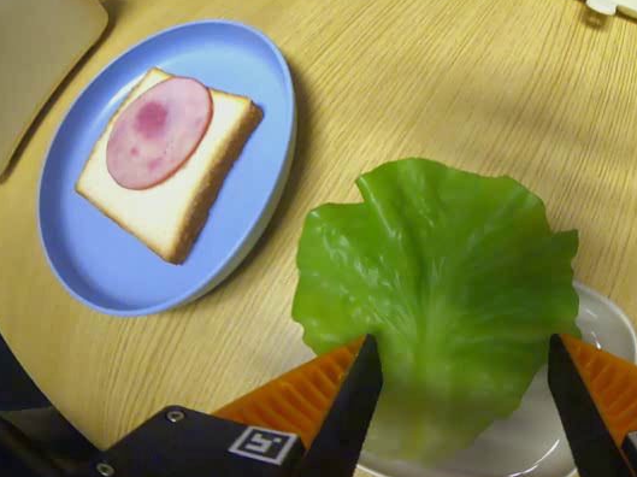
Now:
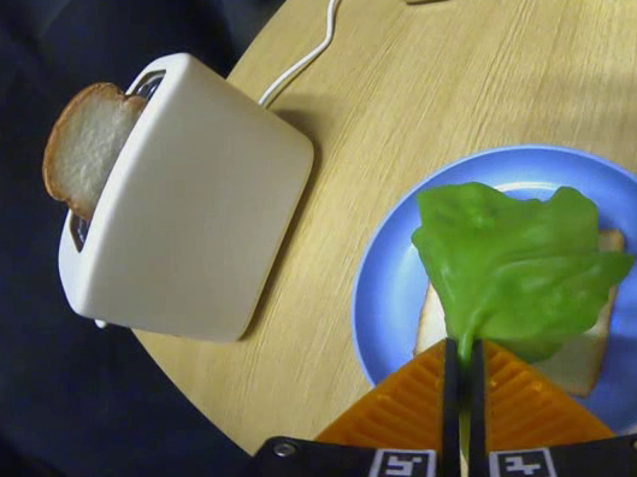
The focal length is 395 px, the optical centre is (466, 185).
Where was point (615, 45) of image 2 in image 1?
out of view
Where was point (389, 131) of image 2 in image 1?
[160, 19]
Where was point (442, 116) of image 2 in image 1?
[199, 10]
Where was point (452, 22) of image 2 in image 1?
out of view
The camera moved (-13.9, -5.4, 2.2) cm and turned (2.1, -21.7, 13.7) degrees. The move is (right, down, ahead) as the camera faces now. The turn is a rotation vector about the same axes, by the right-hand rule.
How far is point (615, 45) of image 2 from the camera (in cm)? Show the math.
Match in image 1: out of view, so can't triangulate
Estimated depth: about 28.9 cm
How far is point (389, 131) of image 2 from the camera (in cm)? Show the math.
Match in image 1: (160, 19)
Lens distortion: too large to triangulate
Estimated depth: about 33.2 cm
